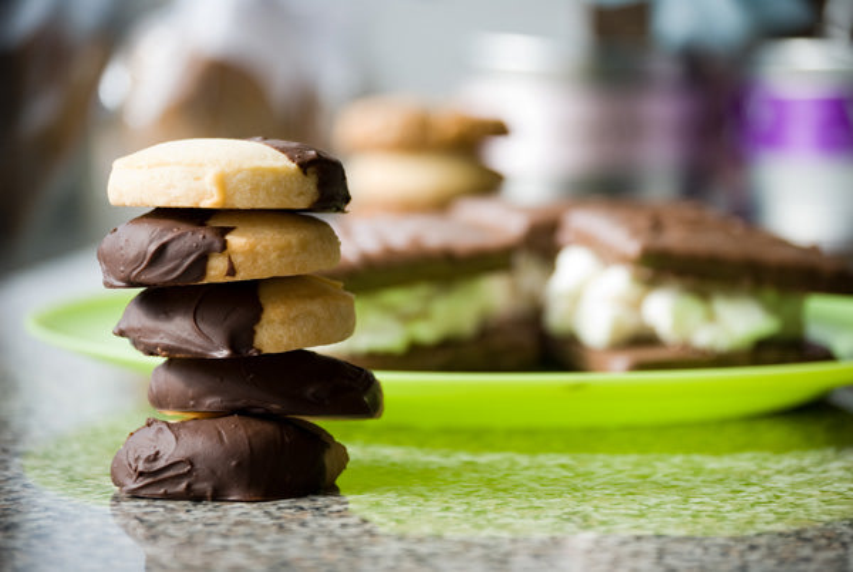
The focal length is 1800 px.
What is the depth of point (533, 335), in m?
0.562
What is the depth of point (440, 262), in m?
0.522
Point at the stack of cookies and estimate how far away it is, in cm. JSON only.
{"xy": [235, 319], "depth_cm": 36.7}
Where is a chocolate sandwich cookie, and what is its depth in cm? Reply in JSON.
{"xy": [678, 290], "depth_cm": 51.0}
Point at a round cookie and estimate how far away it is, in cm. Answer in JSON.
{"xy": [229, 175], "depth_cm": 36.0}
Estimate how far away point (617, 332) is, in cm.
51.3
